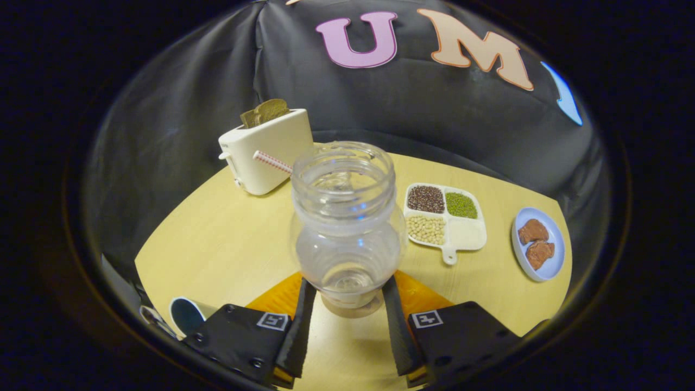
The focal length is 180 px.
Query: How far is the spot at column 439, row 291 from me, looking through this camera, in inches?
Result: 7.4 in.
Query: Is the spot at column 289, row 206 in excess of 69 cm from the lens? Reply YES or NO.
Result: NO.
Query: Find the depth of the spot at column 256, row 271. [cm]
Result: 23.5 cm.
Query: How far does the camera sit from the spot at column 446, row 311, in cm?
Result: 6.5 cm.
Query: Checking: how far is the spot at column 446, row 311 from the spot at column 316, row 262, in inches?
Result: 2.9 in.
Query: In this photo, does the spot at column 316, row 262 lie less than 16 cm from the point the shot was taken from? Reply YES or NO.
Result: YES.
